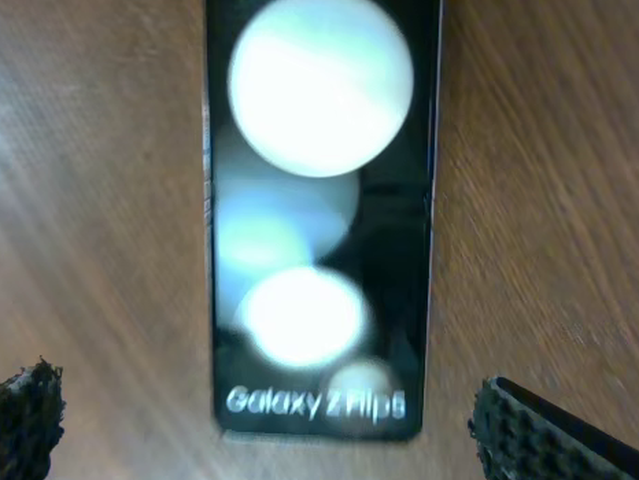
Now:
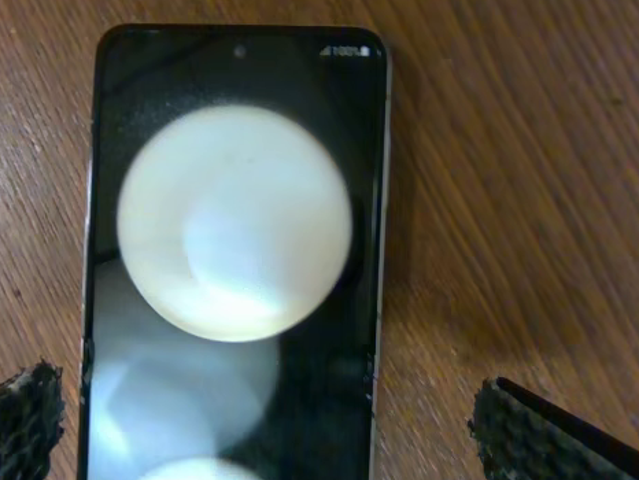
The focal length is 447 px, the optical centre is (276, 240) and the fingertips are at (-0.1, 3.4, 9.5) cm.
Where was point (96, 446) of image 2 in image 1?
[222, 268]
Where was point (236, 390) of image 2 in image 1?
[326, 214]
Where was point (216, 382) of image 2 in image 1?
[310, 209]
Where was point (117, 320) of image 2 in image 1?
[233, 165]
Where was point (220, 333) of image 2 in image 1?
[312, 171]
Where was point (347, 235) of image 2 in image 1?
[409, 91]
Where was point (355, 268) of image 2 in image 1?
[414, 121]
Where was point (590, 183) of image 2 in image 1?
[605, 36]
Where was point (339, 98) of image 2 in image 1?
out of view
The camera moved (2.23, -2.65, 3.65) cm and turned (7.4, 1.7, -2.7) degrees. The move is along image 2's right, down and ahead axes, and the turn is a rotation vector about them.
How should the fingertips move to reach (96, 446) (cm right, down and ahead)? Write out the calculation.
Match in image 1: (222, 268)
Lens distortion: small
With the camera's turn undone = (222, 268) rotated by (-7.4, -1.7, 2.7) degrees = (205, 324)
Disparity in y = 324 − 446 = -122 px
Pixels from centre = 324 − 240 = 84 px
Depth = (focal length × move down − pixels from centre × move ahead) ÷ disparity = (447 × (-2.65) − 84 × 3.65) ÷ (-122) = (-1184.55 − 306.6) ÷ (-122) = -1491.15 ÷ (-122) = 12.2 cm
Right of the camera = (x − centre x) × depth ÷ focal length = (96 − 276) × 12.2 ÷ 447 = -4.9 cm
Down from the camera = (y − centre y) × depth ÷ focal length = (446 − 240) × 12.2 ÷ 447 = 5.6 cm
From the fingertips = (right, down, depth) − fingertips = (-4.9, 5.6, 12.2) − (-0.1, 3.4, 9.5) = (-4.8, 2.2, 2.7) cm
Between the fingers? no
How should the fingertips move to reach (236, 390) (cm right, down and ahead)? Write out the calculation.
Match in image 1: (326, 214)
Lens distortion: small
With the camera's turn undone = (326, 214) rotated by (-7.4, -1.7, 2.7) degrees = (312, 274)
Disparity in y = 274 − 390 = -116 px
Pixels from centre = 274 − 240 = 34 px
Depth = (focal length × move down − pixels from centre × move ahead) ÷ disparity = (447 × (-2.65) − 34 × 3.65) ÷ (-116) = (-1184.55 − 124.1) ÷ (-116) = -1308.65 ÷ (-116) = 11.3 cm
Right of the camera = (x − centre x) × depth ÷ focal length = (236 − 276) × 11.3 ÷ 447 = -1.0 cm
Down from the camera = (y − centre y) × depth ÷ focal length = (390 − 240) × 11.3 ÷ 447 = 3.8 cm
From the fingertips = (right, down, depth) − fingertips = (-1.0, 3.8, 11.3) − (-0.1, 3.4, 9.5) = (-0.9, 0.4, 1.8) cm
Between the fingers? maybe
